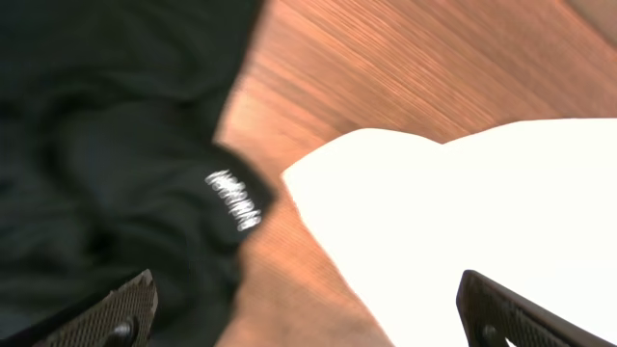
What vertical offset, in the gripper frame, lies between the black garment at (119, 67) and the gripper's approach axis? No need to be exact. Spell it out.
up by four centimetres
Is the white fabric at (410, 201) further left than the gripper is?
no
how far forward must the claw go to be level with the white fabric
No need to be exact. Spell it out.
eighteen centimetres
